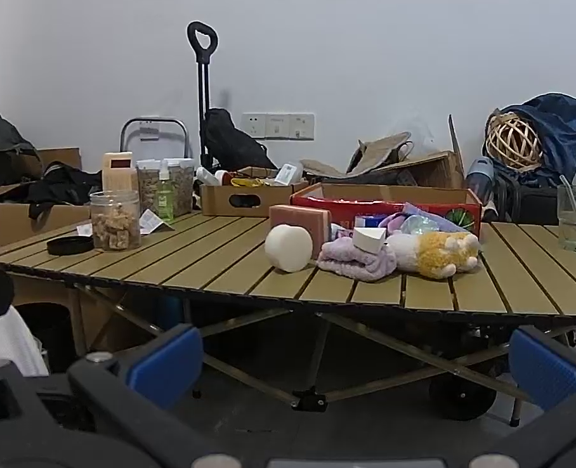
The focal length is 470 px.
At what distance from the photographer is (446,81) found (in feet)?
4.698

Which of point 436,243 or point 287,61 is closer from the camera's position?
point 436,243

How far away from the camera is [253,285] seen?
0.579 m

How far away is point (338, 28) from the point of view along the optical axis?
148.6 cm

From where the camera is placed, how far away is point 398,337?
0.609m

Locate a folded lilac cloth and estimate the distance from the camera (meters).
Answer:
[359, 257], 0.583 meters

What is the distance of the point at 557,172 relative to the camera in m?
1.197

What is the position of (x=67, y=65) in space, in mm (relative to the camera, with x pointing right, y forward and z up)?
(-957, 1759, 693)

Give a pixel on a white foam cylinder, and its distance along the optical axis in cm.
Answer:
[288, 248], 61.6 cm

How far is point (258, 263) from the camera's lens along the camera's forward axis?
670 mm

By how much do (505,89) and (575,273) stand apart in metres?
1.027

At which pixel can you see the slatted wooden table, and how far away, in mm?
[546,286], 530 mm

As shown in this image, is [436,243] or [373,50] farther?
[373,50]

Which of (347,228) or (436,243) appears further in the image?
(347,228)

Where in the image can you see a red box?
(387, 199)

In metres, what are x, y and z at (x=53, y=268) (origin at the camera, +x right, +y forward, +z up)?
(-0.349, 0.637, -0.052)

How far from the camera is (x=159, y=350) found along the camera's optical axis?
0.112 metres

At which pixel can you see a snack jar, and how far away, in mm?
[116, 220], 737 mm

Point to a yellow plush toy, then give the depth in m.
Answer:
(441, 254), 0.561 m

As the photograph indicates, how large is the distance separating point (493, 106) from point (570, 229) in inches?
33.78

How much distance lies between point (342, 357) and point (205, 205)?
1.654 ft

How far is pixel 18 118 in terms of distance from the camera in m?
1.866

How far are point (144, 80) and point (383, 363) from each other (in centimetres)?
144.5
